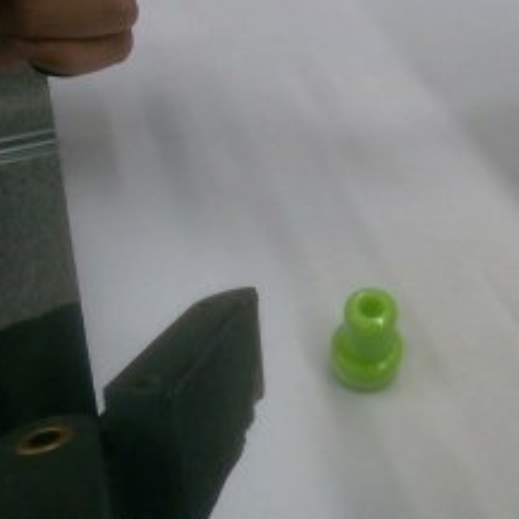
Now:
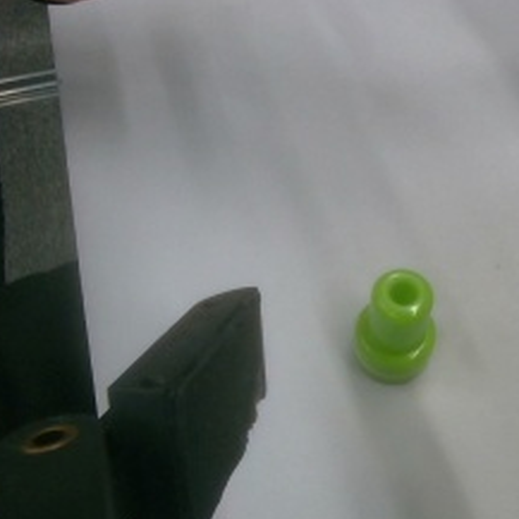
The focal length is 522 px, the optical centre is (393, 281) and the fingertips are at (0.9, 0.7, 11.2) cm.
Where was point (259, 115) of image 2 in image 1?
[240, 163]
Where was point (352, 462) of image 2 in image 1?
[334, 464]
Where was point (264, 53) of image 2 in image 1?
[243, 111]
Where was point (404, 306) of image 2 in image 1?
[372, 318]
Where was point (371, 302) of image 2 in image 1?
[344, 319]
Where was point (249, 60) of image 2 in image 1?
[231, 117]
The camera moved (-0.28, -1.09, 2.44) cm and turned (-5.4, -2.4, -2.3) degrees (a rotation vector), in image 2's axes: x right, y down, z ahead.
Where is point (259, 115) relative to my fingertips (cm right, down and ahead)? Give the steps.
In image 1: (240, 163)
Lens distortion: small
Corrected for the turn = (240, 163) rotated by (5.4, 2.4, 2.3) degrees = (266, 106)
Disparity in y = 106 - 115 = -9 px, too small to triangulate
Depth by eye ~ 22.7 cm
Right of the camera = (x - centre x) * depth / focal length = (259 - 393) * 22.7 / 522 = -5.8 cm
Down from the camera = (y - centre y) * depth / focal length = (115 - 281) * 22.7 / 522 = -7.2 cm
From the fingertips = (right, down, depth) - fingertips = (-5.8, -7.2, 22.7) - (0.9, 0.7, 11.2) = (-6.7, -7.9, 11.5) cm
Is that point where the fingertips would close? no
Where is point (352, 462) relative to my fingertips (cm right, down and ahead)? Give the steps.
In image 1: (334, 464)
Lens distortion: small
Corrected for the turn = (334, 464) rotated by (5.4, 2.4, 2.3) degrees = (351, 408)
Disparity in y = 408 - 462 = -54 px
Pixels from centre = 408 - 281 = 127 px
Depth = (focal length * move down - pixels from centre * move ahead) / disparity = (522 * (-1.09) - 127 * 2.44) / (-54) = (-568.98 - 309.88) / (-54) = -878.86 / (-54) = 16.3 cm
Right of the camera = (x - centre x) * depth / focal length = (352 - 393) * 16.3 / 522 = -1.3 cm
Down from the camera = (y - centre y) * depth / focal length = (462 - 281) * 16.3 / 522 = 5.7 cm
From the fingertips = (right, down, depth) - fingertips = (-1.3, 5.7, 16.3) - (0.9, 0.7, 11.2) = (-2.2, 5.0, 5.1) cm
Is that point where the fingertips would close? no
